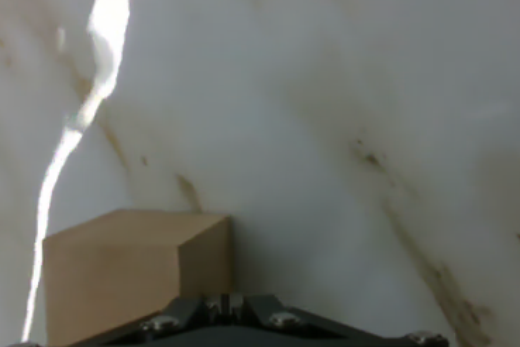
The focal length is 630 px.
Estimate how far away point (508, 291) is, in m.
0.259
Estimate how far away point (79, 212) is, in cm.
31.6
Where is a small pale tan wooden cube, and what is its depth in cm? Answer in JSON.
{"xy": [134, 260], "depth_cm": 23.1}
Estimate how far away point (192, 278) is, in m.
0.240
